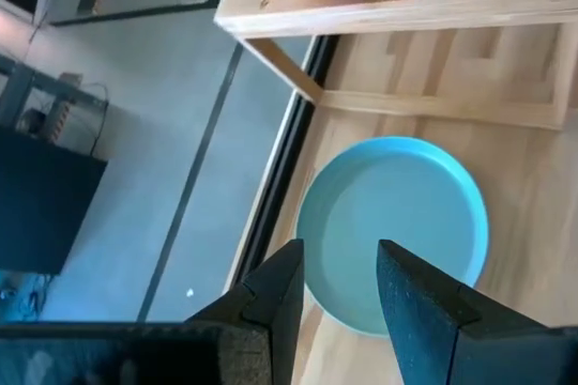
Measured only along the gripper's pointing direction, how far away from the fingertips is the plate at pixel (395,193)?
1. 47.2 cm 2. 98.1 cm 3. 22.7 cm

3

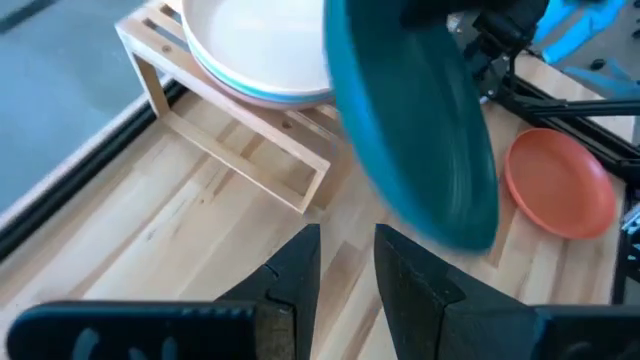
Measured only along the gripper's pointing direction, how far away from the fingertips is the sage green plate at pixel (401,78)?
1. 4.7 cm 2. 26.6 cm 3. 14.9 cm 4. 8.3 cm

3

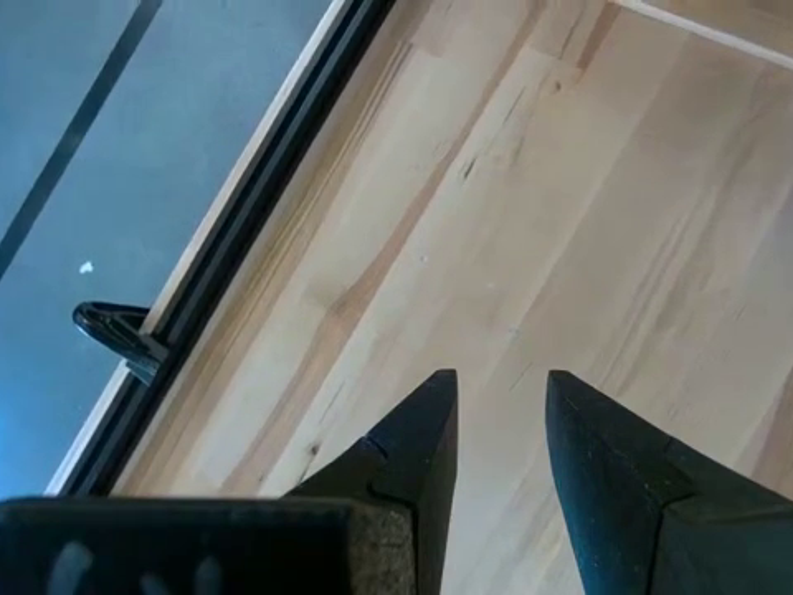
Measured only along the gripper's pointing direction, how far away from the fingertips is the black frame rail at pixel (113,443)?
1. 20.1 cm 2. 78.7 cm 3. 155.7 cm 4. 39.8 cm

1

